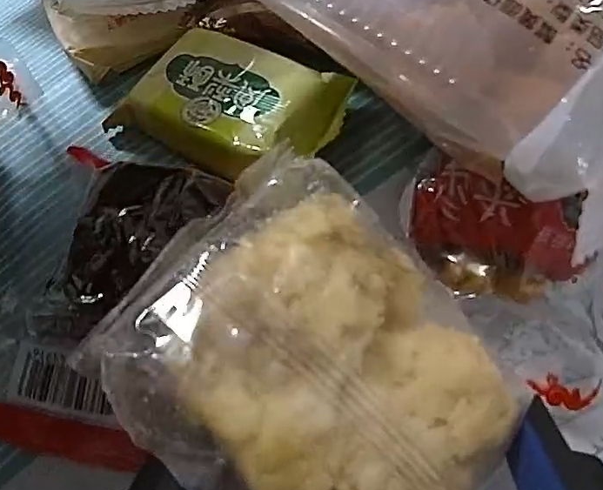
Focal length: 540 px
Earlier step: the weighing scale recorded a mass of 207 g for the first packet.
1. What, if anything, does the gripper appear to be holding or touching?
A clear packet of pale yellow, lumpy food
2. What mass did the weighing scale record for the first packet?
207 g
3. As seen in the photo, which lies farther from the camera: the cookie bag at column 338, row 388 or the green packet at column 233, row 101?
The green packet.
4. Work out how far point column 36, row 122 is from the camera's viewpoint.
17.2 centimetres.
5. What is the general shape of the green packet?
Roughly rectangular
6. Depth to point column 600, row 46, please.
7.5 centimetres.
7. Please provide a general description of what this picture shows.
The picture shows several packaged food items, including a clear packet of pale yellow, lumpy food, a green packet, a dark packet and a red packet, lying among plastic bags on a striped blue surface.
